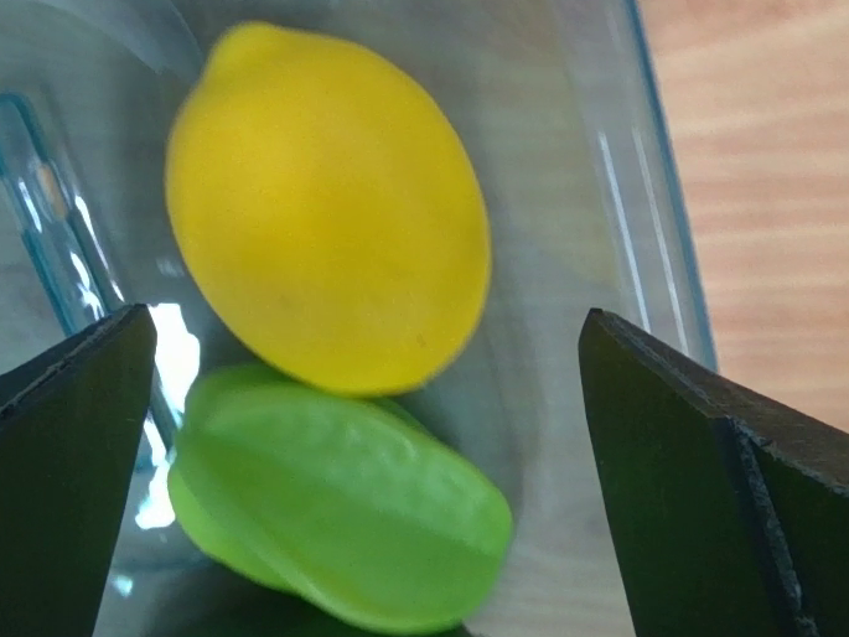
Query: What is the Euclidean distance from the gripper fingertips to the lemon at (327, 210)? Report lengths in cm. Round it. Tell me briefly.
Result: My estimate: 3 cm.
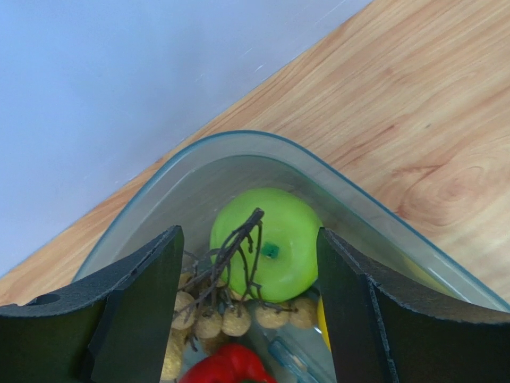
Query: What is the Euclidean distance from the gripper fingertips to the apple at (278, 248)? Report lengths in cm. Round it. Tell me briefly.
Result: My estimate: 7 cm.
